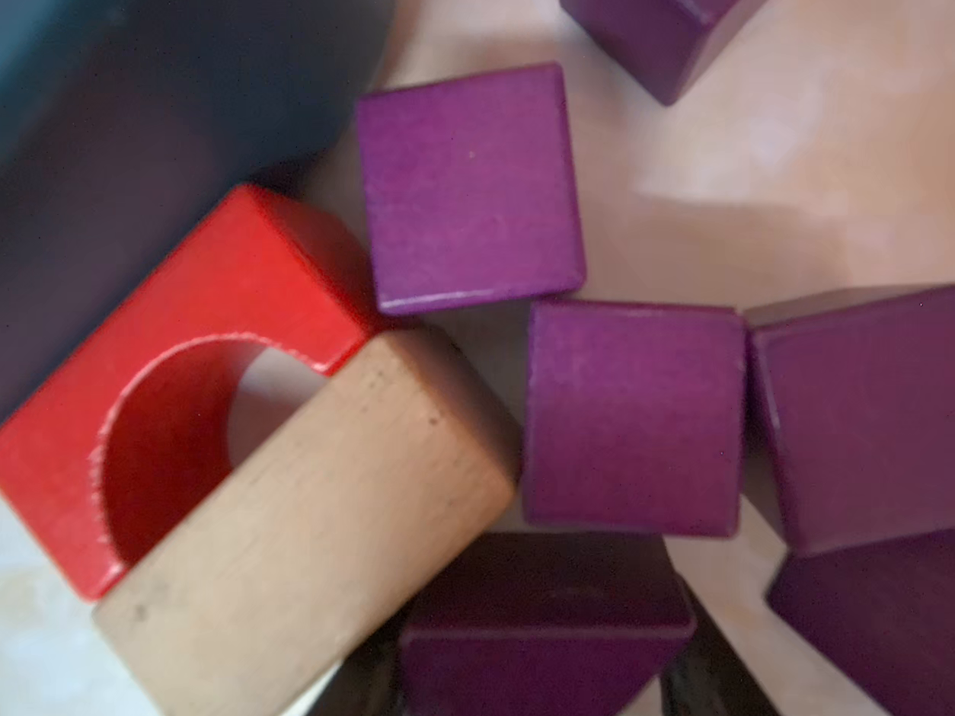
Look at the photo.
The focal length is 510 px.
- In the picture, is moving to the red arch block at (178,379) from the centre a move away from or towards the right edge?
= away from
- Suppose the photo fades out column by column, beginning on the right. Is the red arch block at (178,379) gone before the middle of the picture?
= no
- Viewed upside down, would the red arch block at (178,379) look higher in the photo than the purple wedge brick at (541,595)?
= no
